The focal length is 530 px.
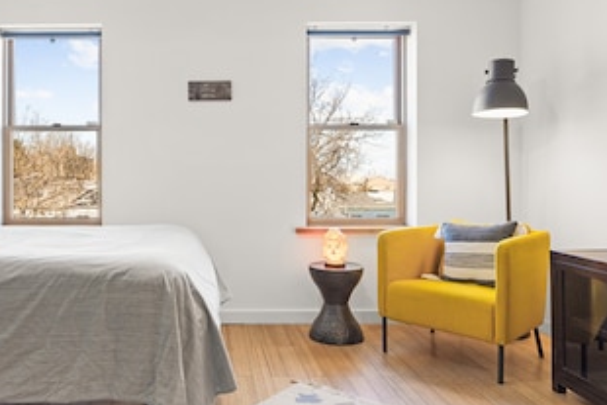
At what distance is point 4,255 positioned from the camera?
1.70 meters

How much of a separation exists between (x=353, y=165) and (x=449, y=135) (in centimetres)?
76

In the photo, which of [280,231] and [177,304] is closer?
[177,304]

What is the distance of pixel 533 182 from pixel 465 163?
497mm

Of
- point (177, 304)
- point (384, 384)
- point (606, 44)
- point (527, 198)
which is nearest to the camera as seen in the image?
point (177, 304)

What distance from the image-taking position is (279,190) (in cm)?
426

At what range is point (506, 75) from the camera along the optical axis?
389cm

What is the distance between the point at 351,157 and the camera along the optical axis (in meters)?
4.56

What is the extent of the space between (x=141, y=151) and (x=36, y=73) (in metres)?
1.13

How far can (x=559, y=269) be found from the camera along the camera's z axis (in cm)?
301

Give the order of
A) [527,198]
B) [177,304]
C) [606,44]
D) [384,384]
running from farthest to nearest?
[527,198], [606,44], [384,384], [177,304]

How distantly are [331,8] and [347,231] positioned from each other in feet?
5.81

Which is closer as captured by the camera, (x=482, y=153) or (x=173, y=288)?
(x=173, y=288)

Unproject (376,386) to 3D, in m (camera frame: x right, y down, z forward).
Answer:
(0.36, 0.99, 2.88)

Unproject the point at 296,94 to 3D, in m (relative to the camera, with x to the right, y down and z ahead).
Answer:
(-0.10, -0.84, 4.30)

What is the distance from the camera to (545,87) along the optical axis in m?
4.34

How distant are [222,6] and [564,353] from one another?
328cm

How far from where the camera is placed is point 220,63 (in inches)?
165

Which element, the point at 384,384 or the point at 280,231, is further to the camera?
the point at 280,231

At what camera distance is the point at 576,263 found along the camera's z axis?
9.43 ft

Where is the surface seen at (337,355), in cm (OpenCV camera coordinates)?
(19, 98, 342)

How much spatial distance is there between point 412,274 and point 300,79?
68.9 inches

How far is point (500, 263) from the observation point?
10.2ft
